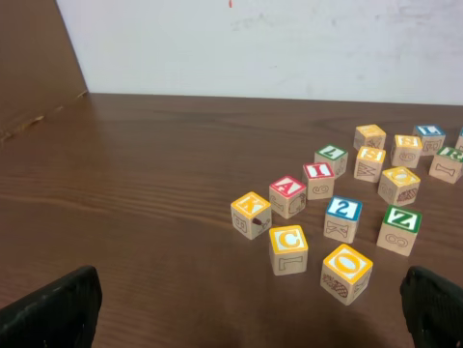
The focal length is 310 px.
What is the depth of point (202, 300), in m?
0.264
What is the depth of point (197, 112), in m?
0.581
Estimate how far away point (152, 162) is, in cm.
44.6
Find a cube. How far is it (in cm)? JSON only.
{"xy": [288, 196], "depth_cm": 32.2}
